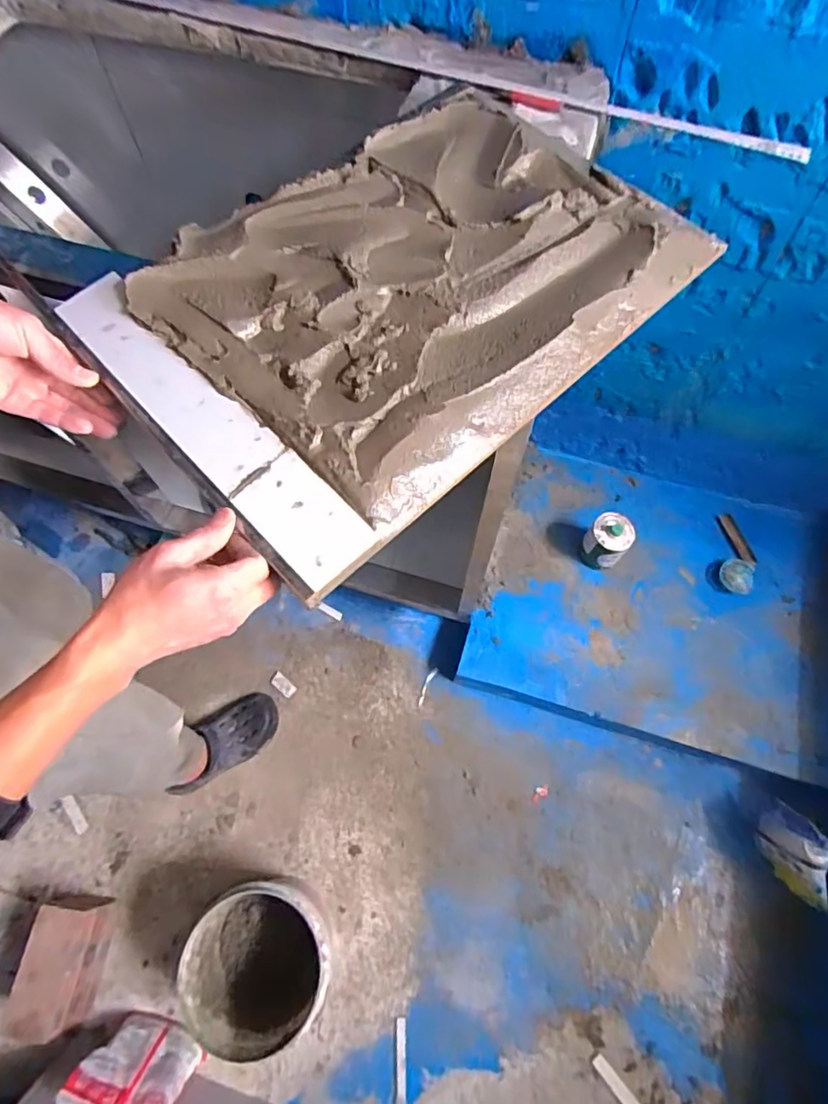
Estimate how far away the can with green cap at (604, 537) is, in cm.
128.0
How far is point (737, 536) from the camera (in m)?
1.32
